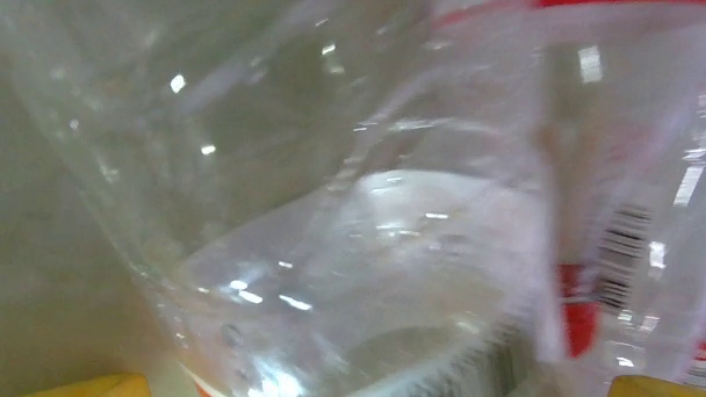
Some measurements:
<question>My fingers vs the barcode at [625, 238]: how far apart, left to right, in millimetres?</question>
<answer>64 millimetres to the right</answer>
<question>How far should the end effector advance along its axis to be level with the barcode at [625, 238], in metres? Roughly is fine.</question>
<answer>0.03 metres</answer>
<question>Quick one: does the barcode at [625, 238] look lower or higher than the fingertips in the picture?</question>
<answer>higher</answer>
